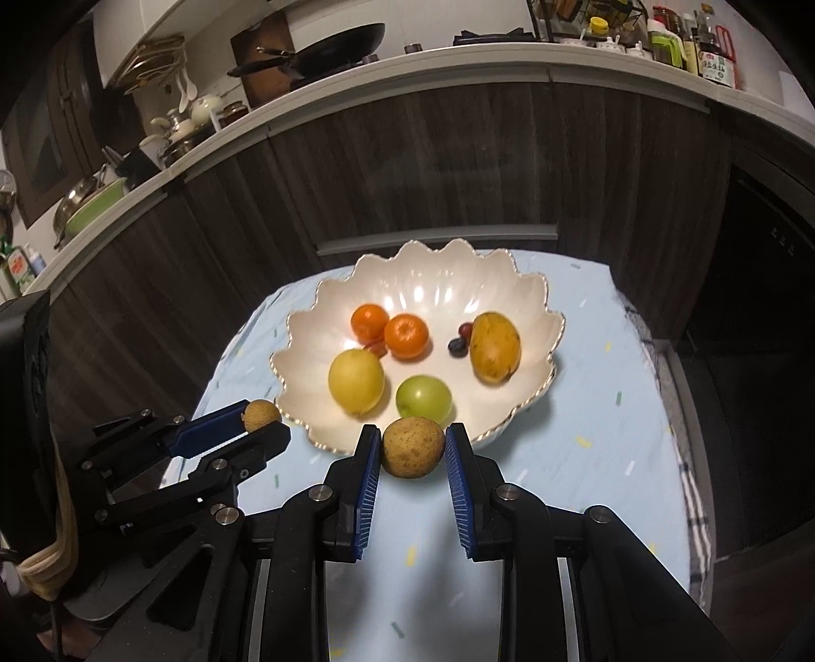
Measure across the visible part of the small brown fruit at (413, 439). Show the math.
True span ~ 2.4 cm
Edge pixels: (413, 416), (413, 478)
Span in pixels = 478 - 416 = 62 px
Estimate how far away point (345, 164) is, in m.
0.559
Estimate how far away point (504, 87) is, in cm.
38.1
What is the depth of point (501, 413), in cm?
24.4
